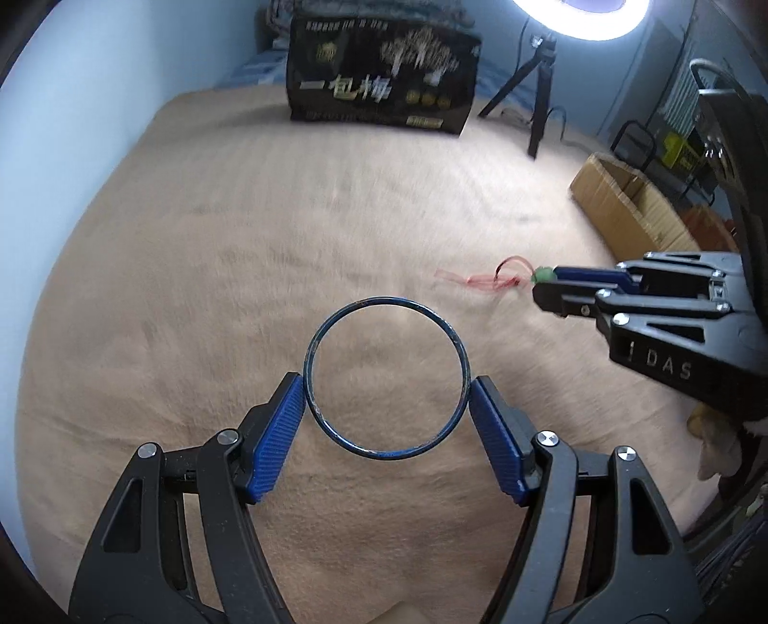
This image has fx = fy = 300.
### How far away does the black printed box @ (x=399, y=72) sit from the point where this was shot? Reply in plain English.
It's 27.8 centimetres away.

